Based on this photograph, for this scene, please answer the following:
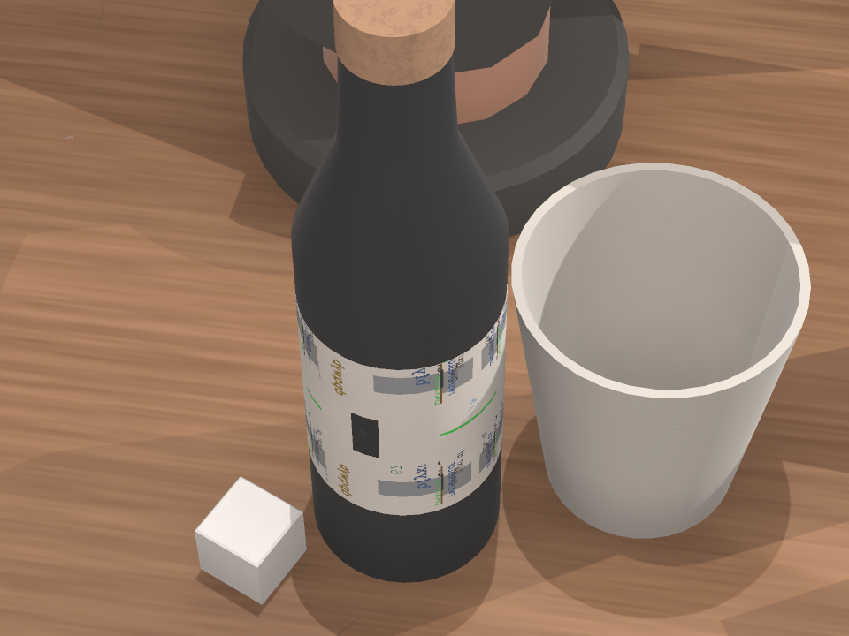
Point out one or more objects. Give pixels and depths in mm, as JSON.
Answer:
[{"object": "cup", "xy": [655, 321], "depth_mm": 756}, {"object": "bottle", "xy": [401, 306], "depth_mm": 623}]

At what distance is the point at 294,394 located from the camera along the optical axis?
2.558 ft

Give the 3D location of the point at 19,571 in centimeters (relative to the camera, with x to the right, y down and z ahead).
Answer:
(-12.8, 8.0, 74.0)

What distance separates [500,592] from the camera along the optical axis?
734mm

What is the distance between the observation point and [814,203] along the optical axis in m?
0.827

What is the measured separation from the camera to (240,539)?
28.26 inches

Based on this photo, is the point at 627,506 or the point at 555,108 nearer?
the point at 627,506

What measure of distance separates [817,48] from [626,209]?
0.611 feet

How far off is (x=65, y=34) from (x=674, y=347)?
0.895ft

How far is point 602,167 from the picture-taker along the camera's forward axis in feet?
2.720

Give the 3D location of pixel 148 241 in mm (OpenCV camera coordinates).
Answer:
(-97, -27, 819)

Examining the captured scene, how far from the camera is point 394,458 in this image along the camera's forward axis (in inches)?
26.73

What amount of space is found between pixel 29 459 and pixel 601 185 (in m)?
0.210

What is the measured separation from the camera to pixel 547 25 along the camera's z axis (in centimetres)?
80.6

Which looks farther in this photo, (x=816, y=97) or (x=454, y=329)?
(x=816, y=97)

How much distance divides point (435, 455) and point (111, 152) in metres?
0.224

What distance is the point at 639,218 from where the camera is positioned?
72.4cm

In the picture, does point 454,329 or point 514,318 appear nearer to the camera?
point 454,329
